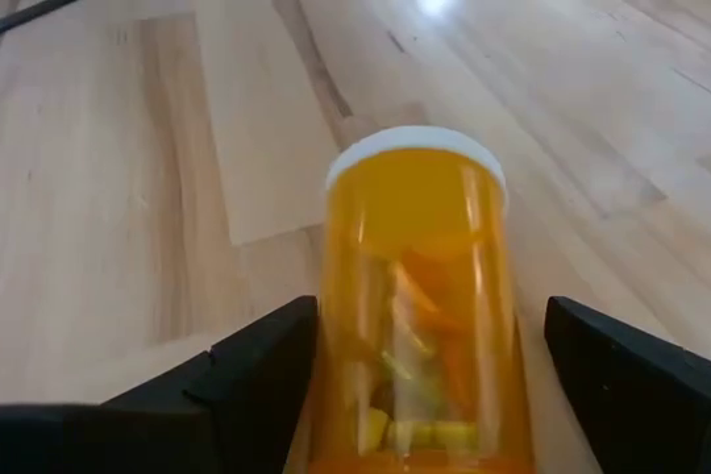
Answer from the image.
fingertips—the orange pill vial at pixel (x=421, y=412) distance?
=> 3.2 cm
